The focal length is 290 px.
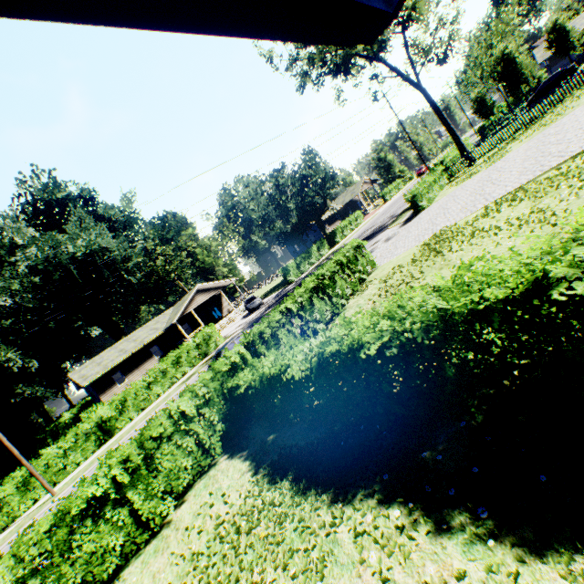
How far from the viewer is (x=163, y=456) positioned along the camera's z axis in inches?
288

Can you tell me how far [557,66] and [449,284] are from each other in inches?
4433

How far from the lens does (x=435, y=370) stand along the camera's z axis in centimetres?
423

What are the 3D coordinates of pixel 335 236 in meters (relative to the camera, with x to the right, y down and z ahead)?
(6.39, -8.14, 43.03)

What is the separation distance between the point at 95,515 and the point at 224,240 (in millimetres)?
68475

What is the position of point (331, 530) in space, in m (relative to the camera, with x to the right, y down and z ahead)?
(0.56, 3.38, 4.14)

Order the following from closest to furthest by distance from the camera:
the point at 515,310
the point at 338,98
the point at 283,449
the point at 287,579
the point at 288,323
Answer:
1. the point at 515,310
2. the point at 287,579
3. the point at 283,449
4. the point at 288,323
5. the point at 338,98

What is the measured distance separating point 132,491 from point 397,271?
36.2ft

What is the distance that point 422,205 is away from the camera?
22.7 meters

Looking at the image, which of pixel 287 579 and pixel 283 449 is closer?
pixel 287 579

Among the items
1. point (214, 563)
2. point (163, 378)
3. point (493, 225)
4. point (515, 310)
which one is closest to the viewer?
point (515, 310)

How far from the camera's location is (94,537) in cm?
621

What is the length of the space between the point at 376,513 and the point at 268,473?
10.1 ft

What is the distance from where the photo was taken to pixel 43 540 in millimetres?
5672

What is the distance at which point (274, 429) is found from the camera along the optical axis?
25.6 feet

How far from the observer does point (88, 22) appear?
0.77 m

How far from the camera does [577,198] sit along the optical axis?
23.3 ft

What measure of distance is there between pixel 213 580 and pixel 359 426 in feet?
11.2

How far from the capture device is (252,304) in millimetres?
33625

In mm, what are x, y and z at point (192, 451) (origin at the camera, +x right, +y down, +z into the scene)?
(-2959, 4716, 8648)

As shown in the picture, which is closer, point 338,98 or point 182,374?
point 182,374

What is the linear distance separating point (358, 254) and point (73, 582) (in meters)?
14.4

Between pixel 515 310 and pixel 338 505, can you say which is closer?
pixel 515 310
